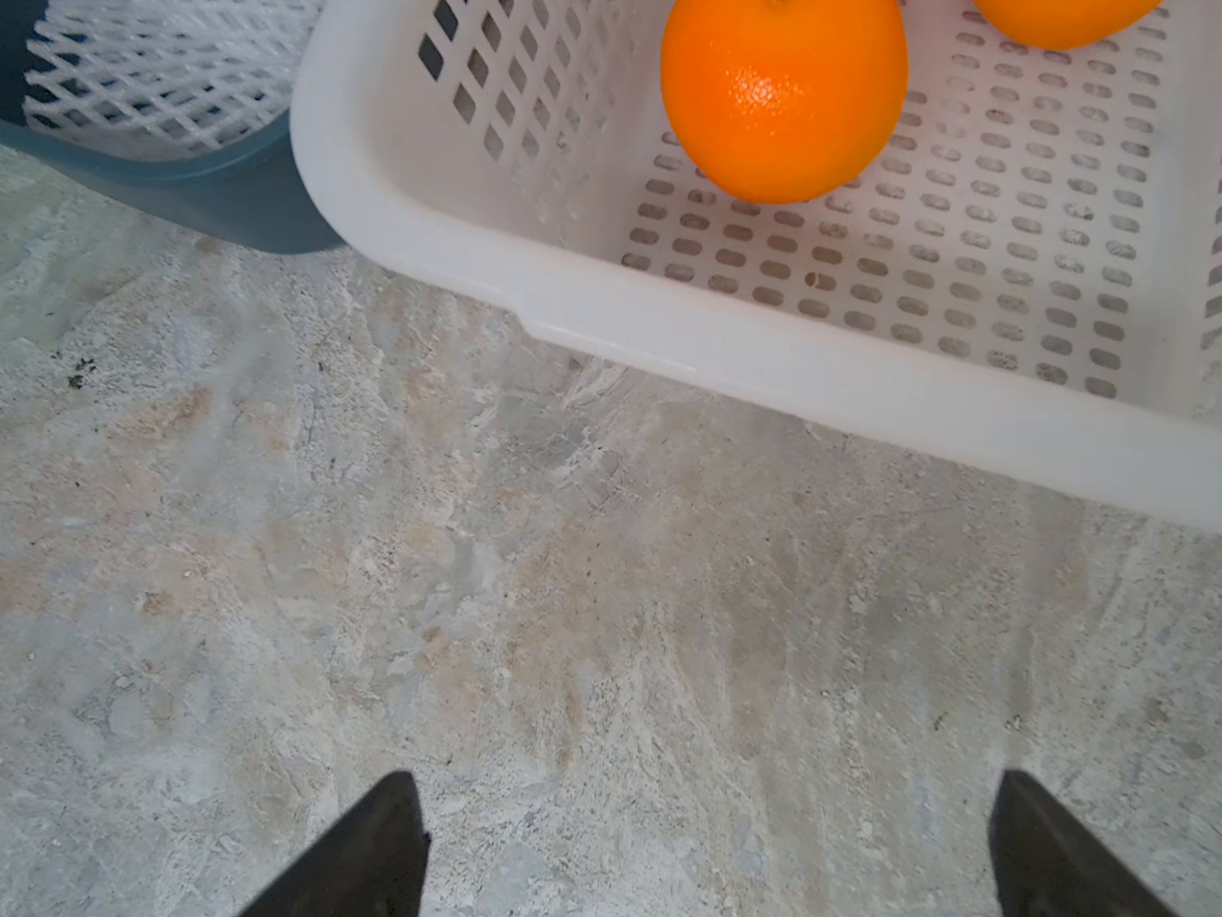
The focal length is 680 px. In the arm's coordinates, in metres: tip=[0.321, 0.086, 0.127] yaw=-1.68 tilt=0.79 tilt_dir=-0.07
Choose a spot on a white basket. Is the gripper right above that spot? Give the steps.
White basket: at (908, 393)
Spot straight below the gripper: (713, 725)
Error right in the image ~ 0.037 m
Error up in the image ~ 0.061 m
Image right, in the arm's axes = (cos(yaw), sin(yaw)) = (cos(-1.68), sin(-1.68)) = (-0.109, -0.994)
Image up, in the arm's axes = (-sin(yaw), cos(yaw)) = (0.994, -0.109)
Move = error right * image right + error up * image up = 0.037 * (-0.109, -0.994) + 0.061 * (0.994, -0.109) = (0.057, -0.043) m
Goal = tip + move = (0.321, 0.086) + (0.057, -0.043) = (0.378, 0.043) m
Length of the move = sqrt(0.057**2 + (-0.043)**2) = 0.071 m
Lined up (within 0.02 m)? 0.071 >= 0.02, so no
